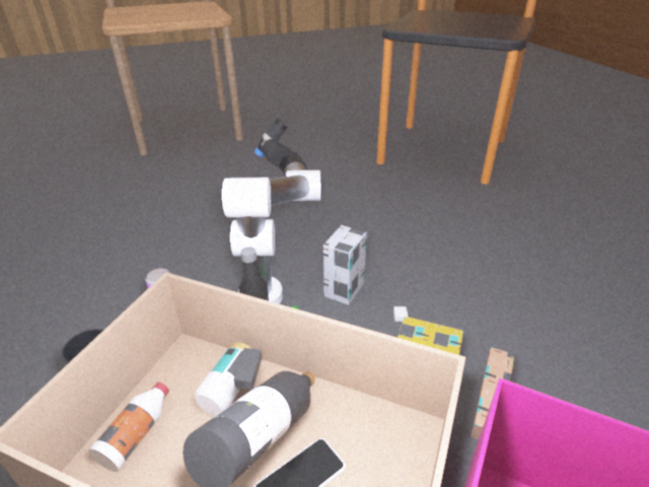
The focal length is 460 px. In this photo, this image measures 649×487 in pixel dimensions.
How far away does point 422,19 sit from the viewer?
1.57 meters

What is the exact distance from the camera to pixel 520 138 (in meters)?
1.89

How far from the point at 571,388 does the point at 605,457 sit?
281mm

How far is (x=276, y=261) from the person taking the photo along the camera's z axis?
124.1 cm

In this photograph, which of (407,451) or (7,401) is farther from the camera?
(7,401)

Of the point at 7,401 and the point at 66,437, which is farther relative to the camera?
the point at 7,401

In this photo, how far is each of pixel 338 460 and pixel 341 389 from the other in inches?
5.88

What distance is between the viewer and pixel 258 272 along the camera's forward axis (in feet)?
3.02

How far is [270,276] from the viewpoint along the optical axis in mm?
1068

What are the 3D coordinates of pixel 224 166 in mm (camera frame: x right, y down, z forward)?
(-370, -284, 1703)

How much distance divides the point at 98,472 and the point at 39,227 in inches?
35.02

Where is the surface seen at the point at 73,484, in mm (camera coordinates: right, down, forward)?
(-324, 311, 593)

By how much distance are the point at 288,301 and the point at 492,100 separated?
1689 millimetres

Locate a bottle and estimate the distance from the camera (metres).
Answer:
(129, 428), 0.779 metres

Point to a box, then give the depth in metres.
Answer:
[344, 264], 1.035 metres

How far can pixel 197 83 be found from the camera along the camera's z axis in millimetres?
2532

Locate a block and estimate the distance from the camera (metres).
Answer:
[247,368], 0.770 metres

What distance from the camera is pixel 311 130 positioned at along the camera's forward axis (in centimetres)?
197.8

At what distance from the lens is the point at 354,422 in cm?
84.5

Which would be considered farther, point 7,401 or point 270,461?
point 7,401
